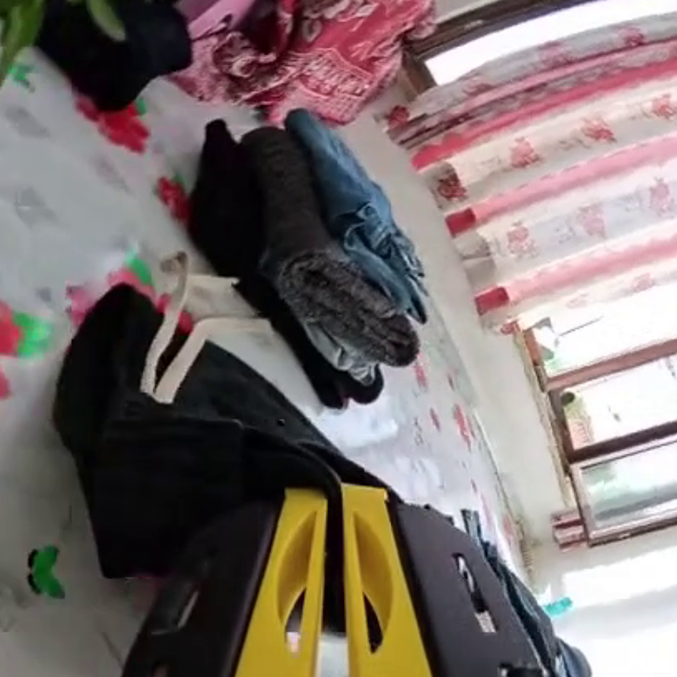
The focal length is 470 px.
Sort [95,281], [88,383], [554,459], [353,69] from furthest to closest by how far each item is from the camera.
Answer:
[554,459] → [353,69] → [95,281] → [88,383]

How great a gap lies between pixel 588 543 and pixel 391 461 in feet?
6.936

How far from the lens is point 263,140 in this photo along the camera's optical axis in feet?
2.468

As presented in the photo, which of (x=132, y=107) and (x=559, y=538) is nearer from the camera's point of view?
(x=132, y=107)

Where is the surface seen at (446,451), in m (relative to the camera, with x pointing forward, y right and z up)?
(1.626, 0.392, -0.393)

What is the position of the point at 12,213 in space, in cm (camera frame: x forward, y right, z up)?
(39.5, -30.7, 14.2)

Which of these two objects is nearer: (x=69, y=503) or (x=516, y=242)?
(x=69, y=503)

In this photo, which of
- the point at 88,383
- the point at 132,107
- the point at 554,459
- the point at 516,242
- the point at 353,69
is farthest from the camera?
the point at 554,459

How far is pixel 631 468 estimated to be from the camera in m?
2.691

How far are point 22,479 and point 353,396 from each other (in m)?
0.694

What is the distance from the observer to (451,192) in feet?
6.692

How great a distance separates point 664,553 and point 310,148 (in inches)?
120.56

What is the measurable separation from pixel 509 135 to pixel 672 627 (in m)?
2.693

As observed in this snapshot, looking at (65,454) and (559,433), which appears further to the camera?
(559,433)

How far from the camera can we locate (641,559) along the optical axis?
2.376 metres

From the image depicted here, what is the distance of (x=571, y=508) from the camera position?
8.805 feet

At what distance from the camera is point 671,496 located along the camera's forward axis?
259.0 centimetres

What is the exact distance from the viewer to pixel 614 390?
2.672 metres

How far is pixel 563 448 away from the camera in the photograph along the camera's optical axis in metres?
2.695

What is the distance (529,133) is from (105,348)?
1994mm

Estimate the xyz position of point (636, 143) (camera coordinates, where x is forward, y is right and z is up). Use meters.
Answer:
(1.763, 1.234, 0.921)

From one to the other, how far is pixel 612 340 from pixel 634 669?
6.352ft

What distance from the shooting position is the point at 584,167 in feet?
6.217
